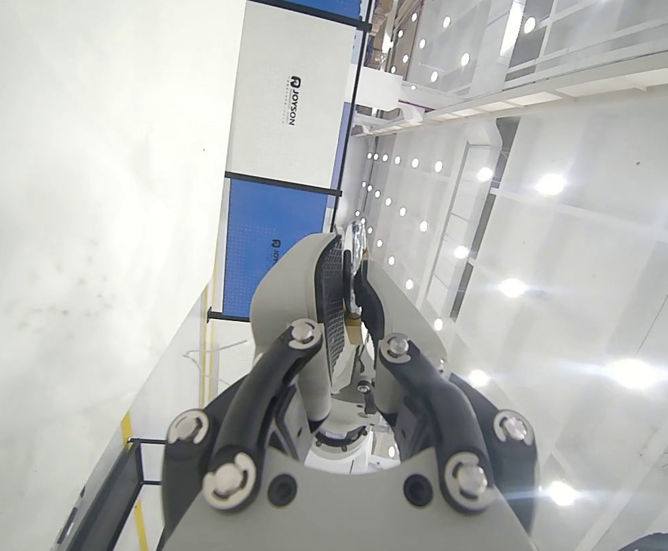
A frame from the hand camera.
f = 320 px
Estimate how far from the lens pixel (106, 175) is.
approx. 0.24 metres
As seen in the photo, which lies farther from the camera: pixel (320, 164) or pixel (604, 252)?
pixel (604, 252)
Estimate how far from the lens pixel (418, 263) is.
approx. 6.65 metres
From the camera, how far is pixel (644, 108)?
approx. 3.05 metres
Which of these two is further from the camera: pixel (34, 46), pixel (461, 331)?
pixel (461, 331)
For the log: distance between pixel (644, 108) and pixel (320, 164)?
approx. 3.63 metres
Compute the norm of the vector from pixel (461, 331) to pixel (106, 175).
approx. 5.78 metres
